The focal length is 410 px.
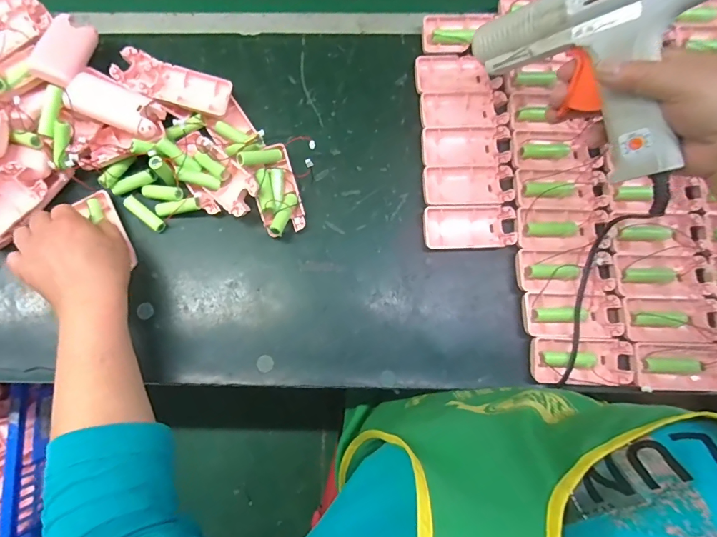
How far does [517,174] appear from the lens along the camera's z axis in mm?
472

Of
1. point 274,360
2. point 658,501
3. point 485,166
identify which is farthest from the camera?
point 485,166

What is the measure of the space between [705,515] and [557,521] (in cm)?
6.9

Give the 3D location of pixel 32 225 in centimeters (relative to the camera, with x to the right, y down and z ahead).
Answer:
(-30.3, -4.0, 34.8)

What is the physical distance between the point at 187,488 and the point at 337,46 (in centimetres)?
96.8

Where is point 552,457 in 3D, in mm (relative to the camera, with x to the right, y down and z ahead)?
(121, 120, 275)

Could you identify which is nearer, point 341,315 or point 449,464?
point 449,464

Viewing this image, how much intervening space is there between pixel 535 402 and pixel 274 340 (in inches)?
9.51

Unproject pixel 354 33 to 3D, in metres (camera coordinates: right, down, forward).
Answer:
(-0.008, -0.288, 0.505)

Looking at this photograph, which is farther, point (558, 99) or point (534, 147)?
point (534, 147)

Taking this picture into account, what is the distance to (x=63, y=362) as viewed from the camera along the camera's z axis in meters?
0.310

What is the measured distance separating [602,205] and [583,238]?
3.9 cm

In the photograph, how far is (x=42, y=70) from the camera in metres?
0.372

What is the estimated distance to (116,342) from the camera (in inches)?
12.87

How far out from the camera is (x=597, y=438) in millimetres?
282

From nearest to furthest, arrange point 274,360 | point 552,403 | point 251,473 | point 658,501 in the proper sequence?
point 658,501 < point 552,403 < point 274,360 < point 251,473

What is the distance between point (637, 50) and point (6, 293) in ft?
2.034

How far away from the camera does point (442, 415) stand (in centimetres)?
35.2

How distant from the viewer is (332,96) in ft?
1.583

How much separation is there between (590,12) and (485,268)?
0.774ft

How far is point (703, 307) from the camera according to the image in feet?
1.488

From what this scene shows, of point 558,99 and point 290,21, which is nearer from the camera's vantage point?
point 558,99

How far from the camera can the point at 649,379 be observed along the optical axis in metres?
0.449
